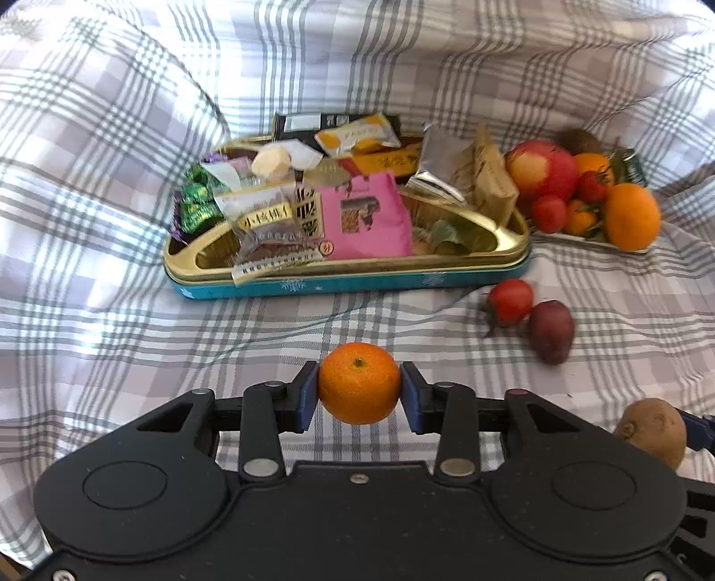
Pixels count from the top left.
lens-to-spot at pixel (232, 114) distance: 0.335 metres
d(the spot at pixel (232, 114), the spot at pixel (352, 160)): 0.185 metres
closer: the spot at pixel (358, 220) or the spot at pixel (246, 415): The spot at pixel (246, 415)
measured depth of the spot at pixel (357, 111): 0.353 metres
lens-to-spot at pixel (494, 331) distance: 0.226 metres
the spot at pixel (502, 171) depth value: 0.262 metres
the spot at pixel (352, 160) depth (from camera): 0.273 metres
